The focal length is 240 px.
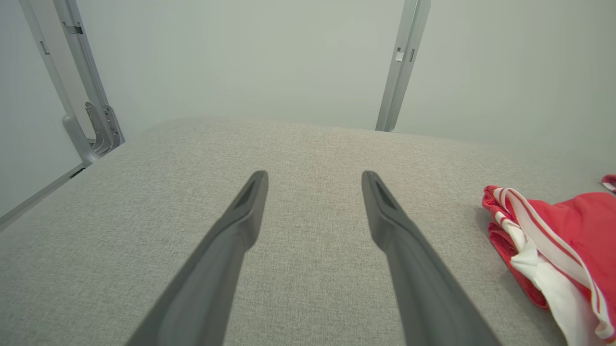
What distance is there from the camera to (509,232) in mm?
226

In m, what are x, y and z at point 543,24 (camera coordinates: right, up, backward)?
(0.625, 0.382, -0.584)

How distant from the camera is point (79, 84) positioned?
0.70 metres

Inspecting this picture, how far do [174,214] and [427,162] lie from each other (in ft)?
1.17

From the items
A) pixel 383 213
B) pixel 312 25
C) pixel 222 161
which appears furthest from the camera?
pixel 312 25

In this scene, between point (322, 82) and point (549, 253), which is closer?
point (549, 253)

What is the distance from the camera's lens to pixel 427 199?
0.29m

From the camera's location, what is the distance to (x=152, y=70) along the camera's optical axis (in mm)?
681

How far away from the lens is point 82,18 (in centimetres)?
59.6

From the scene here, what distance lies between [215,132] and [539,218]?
440mm

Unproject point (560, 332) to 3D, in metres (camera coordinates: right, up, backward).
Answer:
(0.209, -0.138, -0.178)

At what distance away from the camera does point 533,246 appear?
0.21 metres

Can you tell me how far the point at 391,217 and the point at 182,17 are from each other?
74.4cm

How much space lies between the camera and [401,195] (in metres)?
0.30

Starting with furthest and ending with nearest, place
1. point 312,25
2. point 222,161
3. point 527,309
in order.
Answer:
point 312,25
point 222,161
point 527,309

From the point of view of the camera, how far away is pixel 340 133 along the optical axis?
0.44m

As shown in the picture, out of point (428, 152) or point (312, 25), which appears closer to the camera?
point (428, 152)

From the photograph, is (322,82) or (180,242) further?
(322,82)

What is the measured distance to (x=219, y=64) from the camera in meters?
0.67

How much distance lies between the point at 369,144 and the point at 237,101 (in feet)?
1.62

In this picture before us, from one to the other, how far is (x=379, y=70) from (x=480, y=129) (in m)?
0.41

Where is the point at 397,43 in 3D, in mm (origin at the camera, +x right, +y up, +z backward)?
(239, 331, -621)

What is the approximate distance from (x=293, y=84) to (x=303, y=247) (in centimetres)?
57.2
